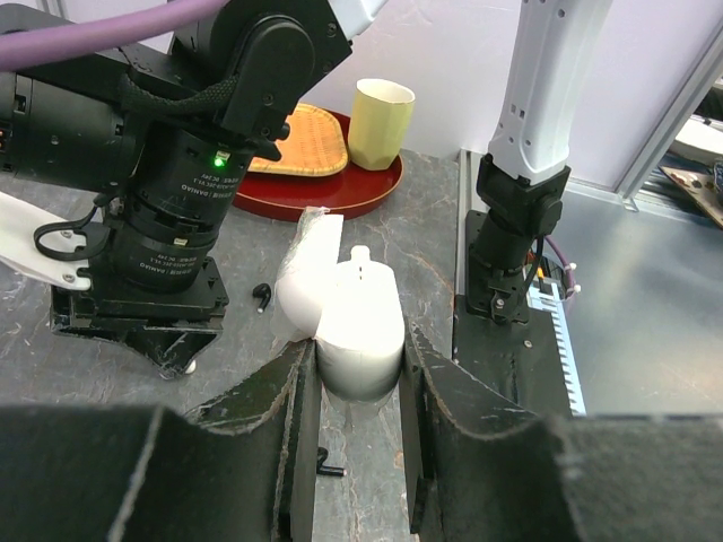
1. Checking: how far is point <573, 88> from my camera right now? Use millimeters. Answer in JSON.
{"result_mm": 362}
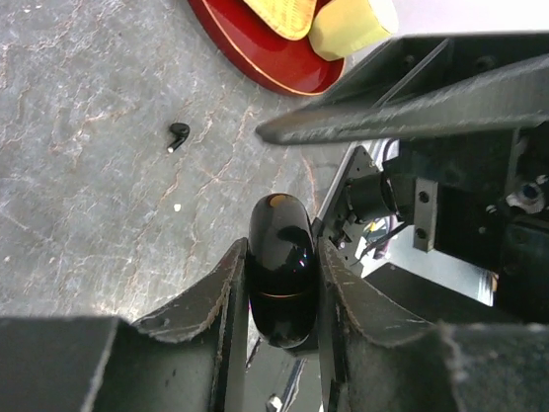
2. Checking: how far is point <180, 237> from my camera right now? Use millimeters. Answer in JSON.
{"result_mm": 357}
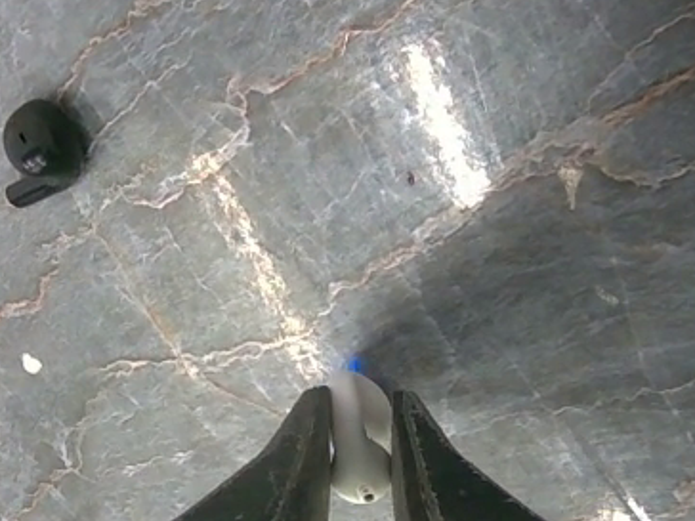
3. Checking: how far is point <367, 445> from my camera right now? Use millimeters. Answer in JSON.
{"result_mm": 143}
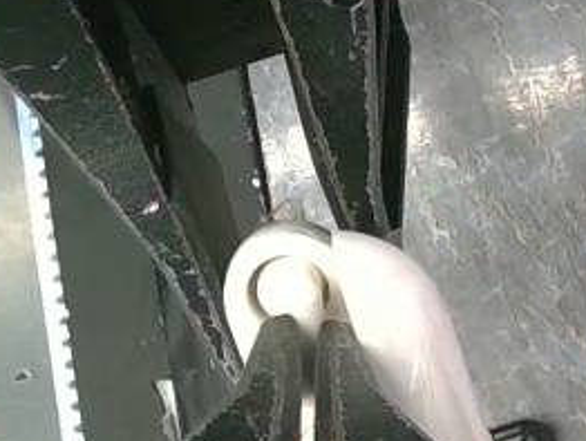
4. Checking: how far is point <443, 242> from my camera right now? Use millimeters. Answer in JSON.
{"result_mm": 388}
